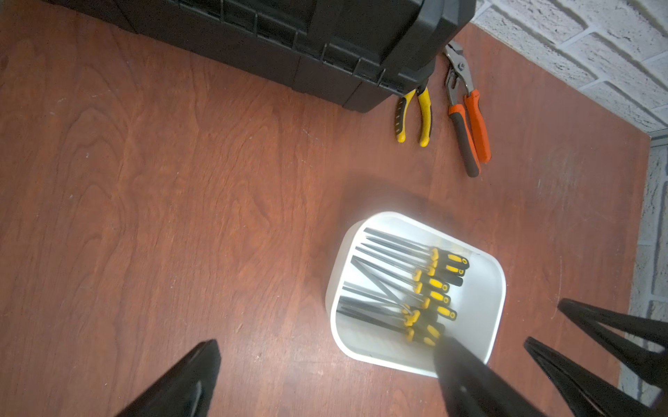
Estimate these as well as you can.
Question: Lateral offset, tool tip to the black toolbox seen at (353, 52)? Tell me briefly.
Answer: Best guess: 2.2 cm to the right.

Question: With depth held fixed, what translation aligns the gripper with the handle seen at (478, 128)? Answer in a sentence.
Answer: The offset is 24.5 cm to the right and 3.4 cm up.

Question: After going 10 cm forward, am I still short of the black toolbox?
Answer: Yes

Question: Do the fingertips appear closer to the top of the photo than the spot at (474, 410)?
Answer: Yes.

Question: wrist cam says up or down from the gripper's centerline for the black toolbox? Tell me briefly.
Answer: Direction: up.

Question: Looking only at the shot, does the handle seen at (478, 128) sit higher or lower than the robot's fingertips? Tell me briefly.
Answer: The handle seen at (478, 128) is higher in the shot.

